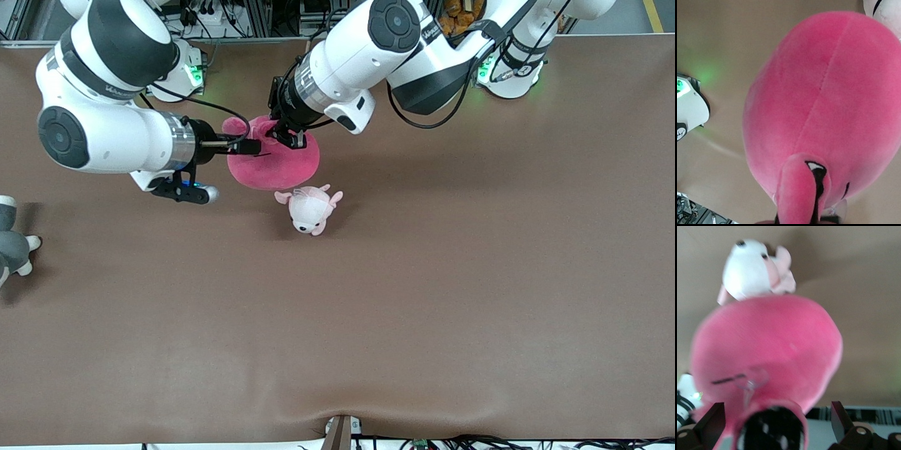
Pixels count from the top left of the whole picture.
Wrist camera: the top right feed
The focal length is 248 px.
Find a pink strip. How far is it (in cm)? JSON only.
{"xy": [797, 216], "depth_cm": 12.0}
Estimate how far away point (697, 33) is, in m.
0.580
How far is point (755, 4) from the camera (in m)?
0.485
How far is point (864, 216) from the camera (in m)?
0.825
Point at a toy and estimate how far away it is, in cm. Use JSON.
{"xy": [828, 101], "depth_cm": 15.5}
